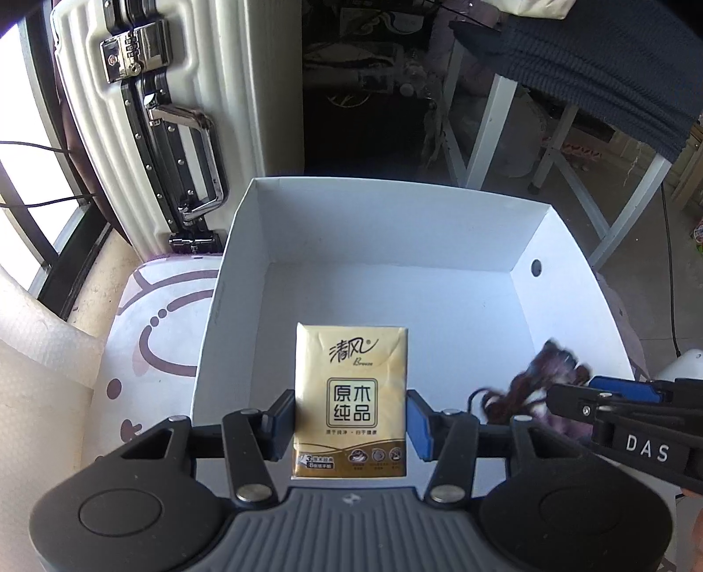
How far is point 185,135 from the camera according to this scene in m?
0.252

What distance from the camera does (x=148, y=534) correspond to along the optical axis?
0.041 metres

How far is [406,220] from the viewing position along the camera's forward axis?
12.24 inches

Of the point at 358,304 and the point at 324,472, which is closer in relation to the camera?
the point at 324,472

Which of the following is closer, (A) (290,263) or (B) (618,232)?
(A) (290,263)

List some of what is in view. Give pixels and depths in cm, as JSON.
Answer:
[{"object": "upright tissue pack", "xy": [350, 396], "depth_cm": 13.0}, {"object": "open white box", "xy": [440, 229], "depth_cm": 32.1}]

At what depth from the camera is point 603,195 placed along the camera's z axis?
34.76 inches

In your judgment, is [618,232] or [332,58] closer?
[618,232]

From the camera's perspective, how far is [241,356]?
0.254 metres

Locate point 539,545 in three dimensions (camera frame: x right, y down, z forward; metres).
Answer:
(0.033, 0.040, 0.040)

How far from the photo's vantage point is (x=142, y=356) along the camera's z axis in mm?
297

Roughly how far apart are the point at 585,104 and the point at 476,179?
215 millimetres

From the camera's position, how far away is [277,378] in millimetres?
290

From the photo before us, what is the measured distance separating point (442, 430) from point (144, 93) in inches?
13.76

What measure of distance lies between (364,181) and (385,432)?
0.222 meters

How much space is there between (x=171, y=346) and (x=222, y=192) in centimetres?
16.9

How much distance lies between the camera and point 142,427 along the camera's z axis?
0.258 meters

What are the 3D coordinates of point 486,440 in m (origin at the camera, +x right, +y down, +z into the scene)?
(0.041, 0.036, 0.089)
